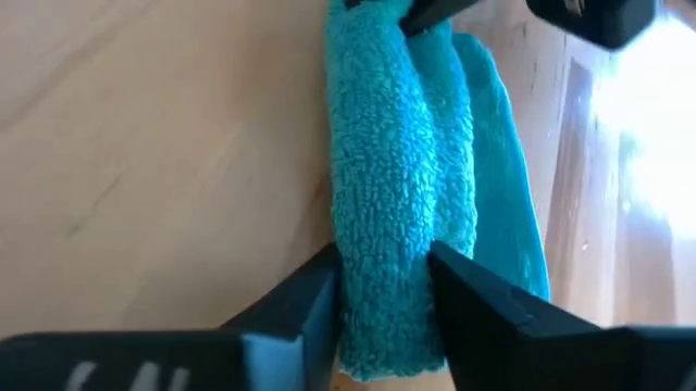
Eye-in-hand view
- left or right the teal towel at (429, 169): Right
